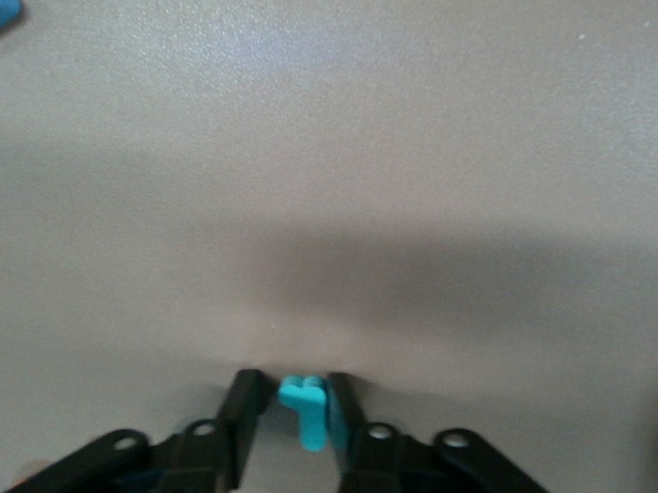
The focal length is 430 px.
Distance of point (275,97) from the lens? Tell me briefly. About 13.6 centimeters from the camera.
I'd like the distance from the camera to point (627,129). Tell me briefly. Around 13.2 centimeters.
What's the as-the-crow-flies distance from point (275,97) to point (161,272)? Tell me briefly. 7.1 centimeters or so.
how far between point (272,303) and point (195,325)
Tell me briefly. approx 2.9 centimeters
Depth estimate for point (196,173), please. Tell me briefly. 14.2 centimeters.
